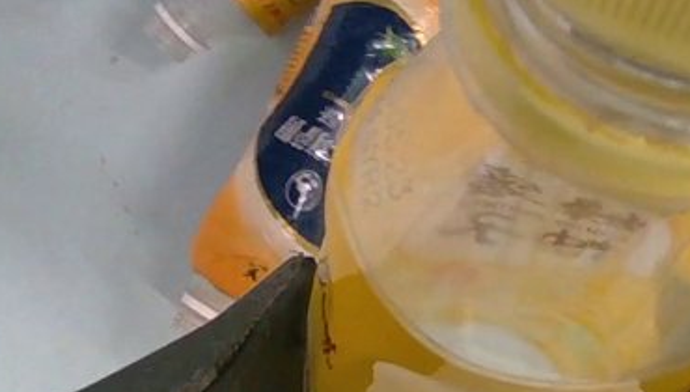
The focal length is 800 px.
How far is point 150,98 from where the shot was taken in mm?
449

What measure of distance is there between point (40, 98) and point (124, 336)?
145 mm

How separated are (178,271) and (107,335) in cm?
4.4

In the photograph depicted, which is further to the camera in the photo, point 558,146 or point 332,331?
point 332,331

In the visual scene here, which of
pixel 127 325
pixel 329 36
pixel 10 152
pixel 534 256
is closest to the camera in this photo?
pixel 534 256

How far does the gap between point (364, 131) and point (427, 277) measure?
2.0cm

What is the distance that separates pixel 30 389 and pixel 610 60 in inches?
16.13

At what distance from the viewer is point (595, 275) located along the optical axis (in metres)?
0.085

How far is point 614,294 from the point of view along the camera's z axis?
0.283 feet

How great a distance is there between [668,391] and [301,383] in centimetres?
5.4

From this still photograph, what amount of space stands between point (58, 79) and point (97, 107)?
3.2cm

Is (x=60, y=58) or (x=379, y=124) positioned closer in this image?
(x=379, y=124)

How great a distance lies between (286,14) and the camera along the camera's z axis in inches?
15.86

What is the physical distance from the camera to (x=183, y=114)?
1.440ft

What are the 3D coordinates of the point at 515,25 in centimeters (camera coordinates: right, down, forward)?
(1.4, -1.5, 6.7)

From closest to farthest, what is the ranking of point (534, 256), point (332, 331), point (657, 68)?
point (657, 68)
point (534, 256)
point (332, 331)

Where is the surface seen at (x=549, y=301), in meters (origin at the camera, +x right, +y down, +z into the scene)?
(0.023, 0.012, 0.088)

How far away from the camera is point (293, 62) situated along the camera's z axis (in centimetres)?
36.1

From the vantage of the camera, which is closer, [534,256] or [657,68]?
[657,68]

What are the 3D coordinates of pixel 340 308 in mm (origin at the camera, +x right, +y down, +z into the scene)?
(0, 15, 111)

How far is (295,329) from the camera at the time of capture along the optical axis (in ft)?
0.400

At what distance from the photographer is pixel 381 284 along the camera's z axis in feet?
0.327

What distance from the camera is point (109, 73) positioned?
1.516 ft
